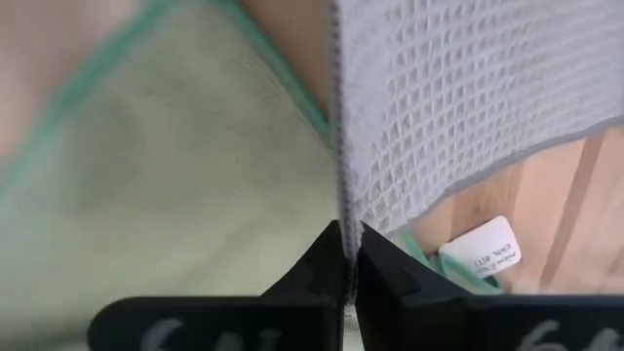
| lens-to-white tag at (479, 248) distance | 20.7 cm |
| depth reading for the point at (167, 76) | 11.0 cm |
| depth difference (the point at (439, 38) farther than the point at (342, 259)) | 5.6 cm |
| Distance (the point at (167, 76), the white tag at (479, 248)) | 20.5 cm |
| estimated 3D distance, the point at (22, 47) to the point at (342, 259) | 11.8 cm |
